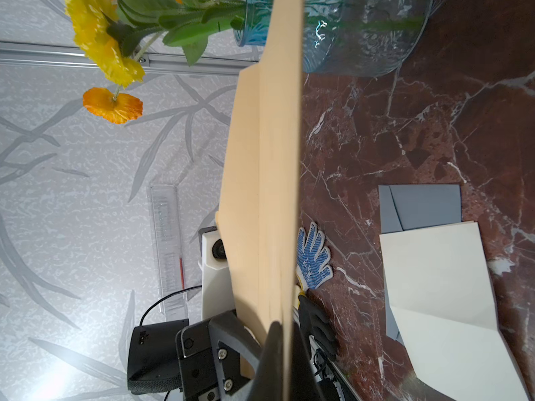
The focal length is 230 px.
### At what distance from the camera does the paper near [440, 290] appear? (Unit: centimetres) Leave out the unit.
26.2

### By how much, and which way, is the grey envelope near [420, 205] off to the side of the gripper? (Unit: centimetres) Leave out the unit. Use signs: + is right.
16.9

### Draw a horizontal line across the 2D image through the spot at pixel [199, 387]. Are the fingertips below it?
no

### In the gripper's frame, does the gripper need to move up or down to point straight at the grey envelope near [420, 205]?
down

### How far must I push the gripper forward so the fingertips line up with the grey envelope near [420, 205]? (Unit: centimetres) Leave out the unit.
18.8

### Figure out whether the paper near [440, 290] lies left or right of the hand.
right

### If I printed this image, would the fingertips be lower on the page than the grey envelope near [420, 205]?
yes

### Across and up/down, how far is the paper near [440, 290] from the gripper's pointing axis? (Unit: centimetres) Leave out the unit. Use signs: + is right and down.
18.2, 11.5

